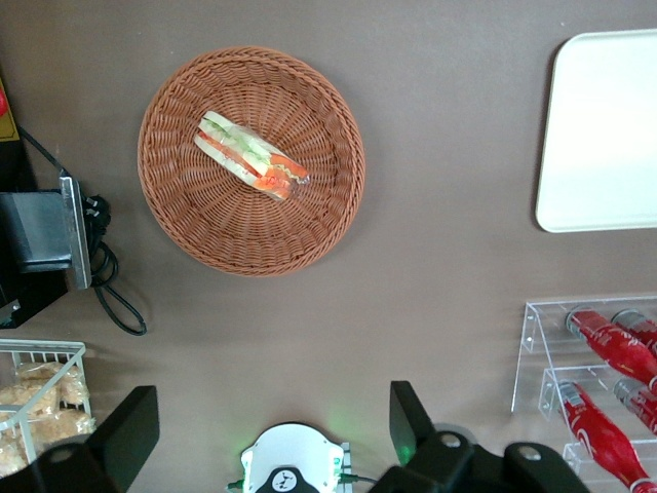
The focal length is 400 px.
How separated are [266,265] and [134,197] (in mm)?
218

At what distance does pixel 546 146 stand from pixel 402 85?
0.222 metres

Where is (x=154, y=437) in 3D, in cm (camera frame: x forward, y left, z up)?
(13.8, 6.2, -6.5)

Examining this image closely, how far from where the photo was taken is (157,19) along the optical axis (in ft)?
1.648

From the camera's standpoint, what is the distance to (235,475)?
758 millimetres

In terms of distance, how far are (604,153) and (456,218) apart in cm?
22.3

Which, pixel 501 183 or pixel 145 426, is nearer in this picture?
pixel 145 426

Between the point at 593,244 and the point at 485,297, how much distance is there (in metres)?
0.181

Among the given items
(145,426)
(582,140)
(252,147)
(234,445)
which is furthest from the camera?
(234,445)

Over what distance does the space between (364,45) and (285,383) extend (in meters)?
0.540

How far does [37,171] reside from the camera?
0.561 meters

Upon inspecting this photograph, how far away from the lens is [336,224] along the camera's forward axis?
0.541m

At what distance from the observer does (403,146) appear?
559 mm

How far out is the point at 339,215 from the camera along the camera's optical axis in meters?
0.543

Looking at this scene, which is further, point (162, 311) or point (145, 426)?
point (162, 311)

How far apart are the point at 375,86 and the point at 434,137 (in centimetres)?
10.8

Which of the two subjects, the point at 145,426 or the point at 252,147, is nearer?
the point at 145,426

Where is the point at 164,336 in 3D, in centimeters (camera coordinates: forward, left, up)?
(65.6, 27.6, -14.0)

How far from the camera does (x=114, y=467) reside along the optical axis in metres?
0.112

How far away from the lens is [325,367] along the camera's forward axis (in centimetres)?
68.0

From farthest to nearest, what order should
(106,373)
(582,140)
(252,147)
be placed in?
(106,373) > (582,140) > (252,147)

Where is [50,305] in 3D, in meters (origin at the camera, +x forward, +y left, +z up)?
(0.635, 0.451, -0.086)

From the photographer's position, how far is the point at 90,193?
57.5 cm
